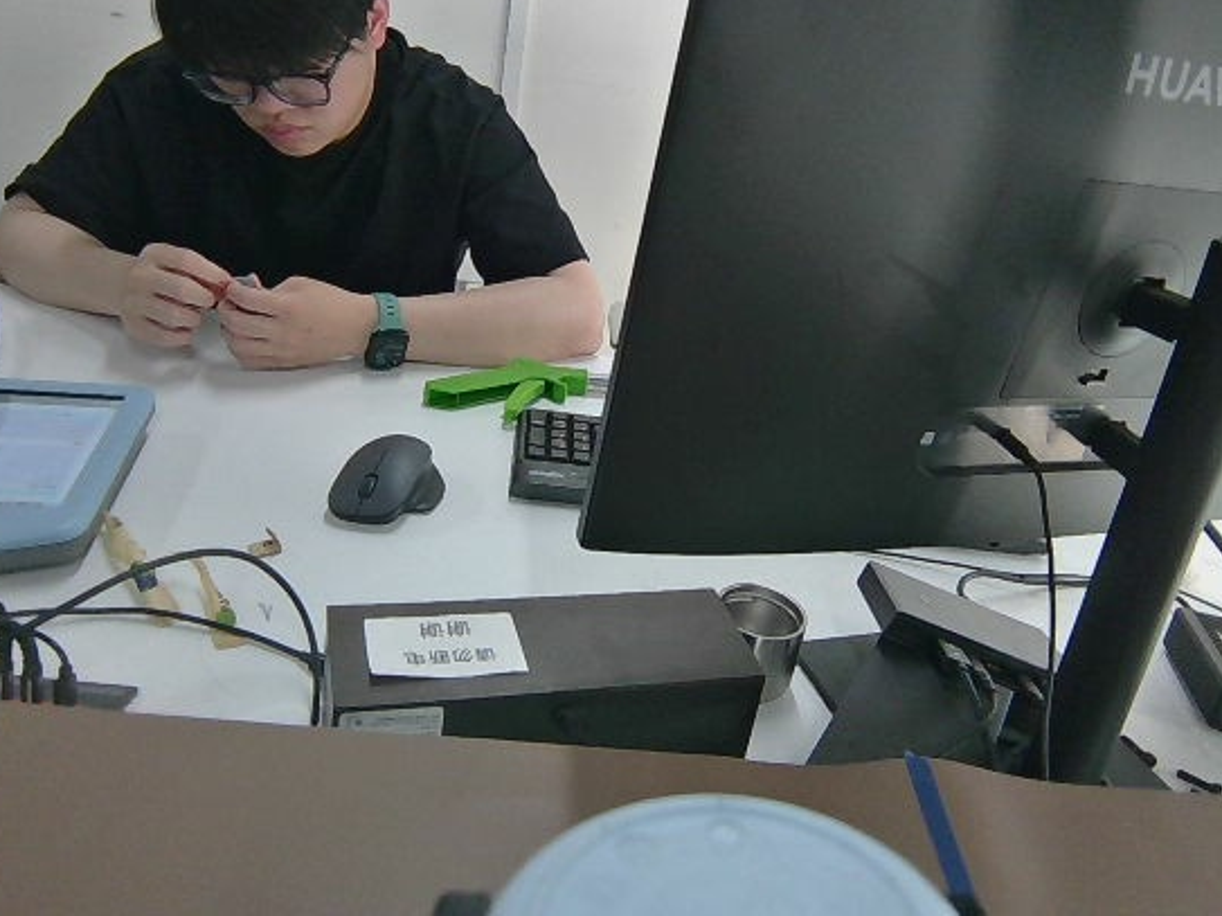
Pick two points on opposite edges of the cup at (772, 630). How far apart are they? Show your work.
Physical size ~ 5.9 cm
Edge pixels: (755, 586), (790, 678)
Size in the image = sqrt((790 - 755)**2 + (678 - 586)**2) = 98 px
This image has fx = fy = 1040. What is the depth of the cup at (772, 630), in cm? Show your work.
Distance from the camera = focal length * physical size / size in the image = 1040 * 5.9 / 98 = 62.6 cm
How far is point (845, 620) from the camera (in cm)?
73.5
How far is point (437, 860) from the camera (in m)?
0.380
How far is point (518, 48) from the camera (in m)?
2.165
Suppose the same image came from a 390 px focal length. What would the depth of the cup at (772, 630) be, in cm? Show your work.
Distance from the camera = focal length * physical size / size in the image = 390 * 5.9 / 98 = 23.5 cm
